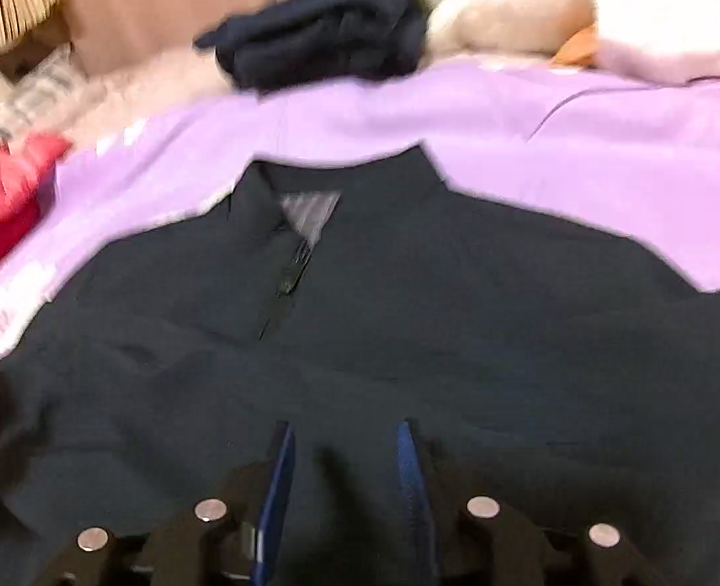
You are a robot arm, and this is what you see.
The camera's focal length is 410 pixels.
Operator: I need to know if the surface at (335, 216) is closer than 7 in to the camera. Format: JSON
Robot: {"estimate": false}
Operator: I need to know if the surface at (333, 485) is closer than 2 in to the camera. Format: JSON
Robot: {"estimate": false}
Operator: I need to know if the surface at (195, 523) is closer than 5 in to the camera. Format: JSON
Robot: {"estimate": true}
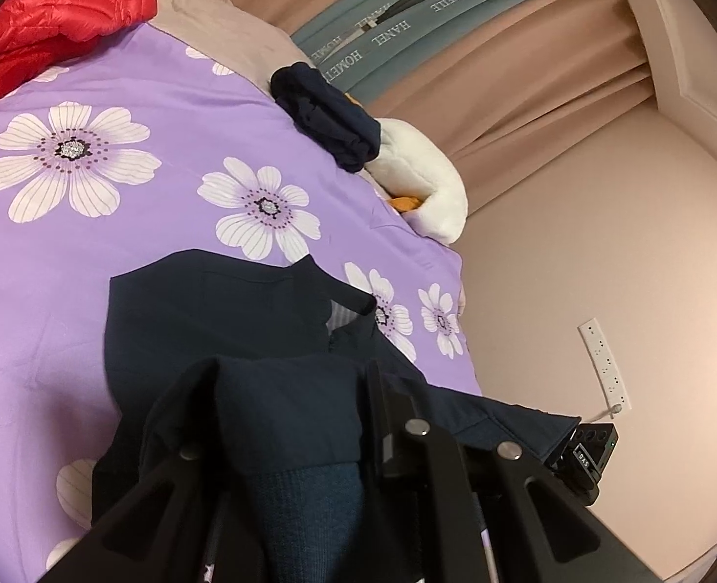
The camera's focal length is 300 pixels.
Operator: I need to know if the navy jacket located at (231, 319) is closer than 20 in to the camera. Format: JSON
Robot: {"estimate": true}
Operator: I need to know if the surface at (126, 249) is closer than 5 in to the camera. Format: JSON
Robot: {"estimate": false}
Operator: I need to know if the surface at (365, 95) is closer than 20 in to the camera. Format: JSON
Robot: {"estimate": false}
